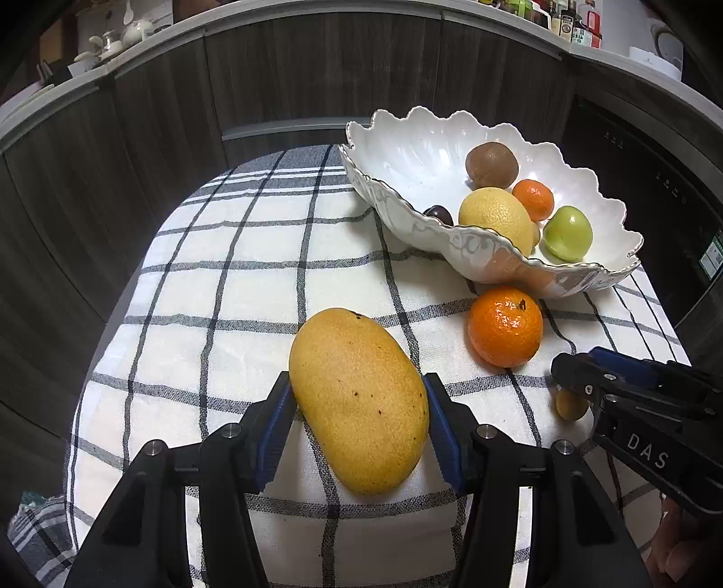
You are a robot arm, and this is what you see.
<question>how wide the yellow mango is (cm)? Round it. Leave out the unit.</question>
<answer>5</answer>
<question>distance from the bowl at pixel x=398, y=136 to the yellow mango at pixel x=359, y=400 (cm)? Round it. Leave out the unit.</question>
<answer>28</answer>
